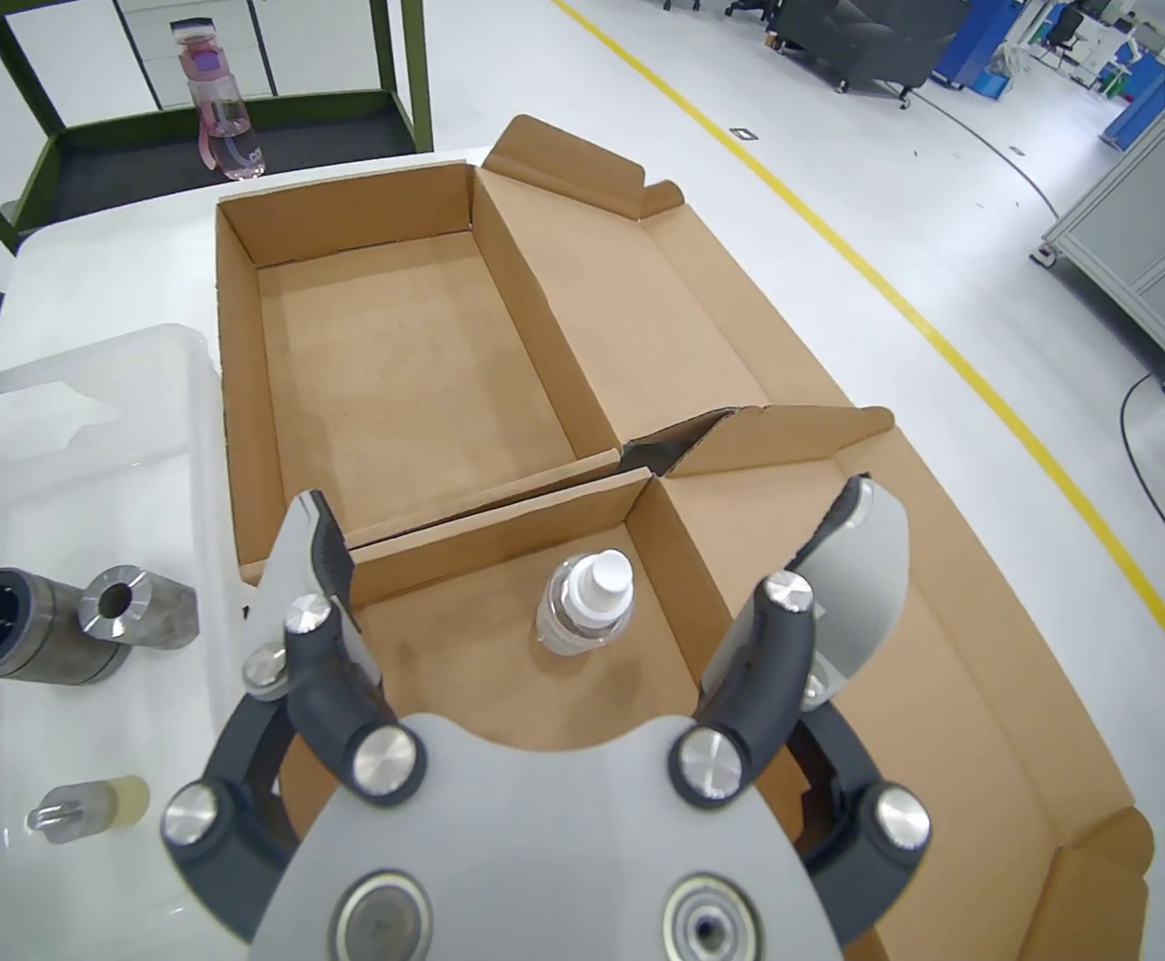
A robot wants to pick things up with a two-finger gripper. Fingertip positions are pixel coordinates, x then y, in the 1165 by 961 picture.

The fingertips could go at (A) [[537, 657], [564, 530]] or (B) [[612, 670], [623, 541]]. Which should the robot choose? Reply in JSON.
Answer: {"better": "B", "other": "slips"}

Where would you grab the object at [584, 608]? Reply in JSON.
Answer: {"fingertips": [[542, 672], [626, 526]]}

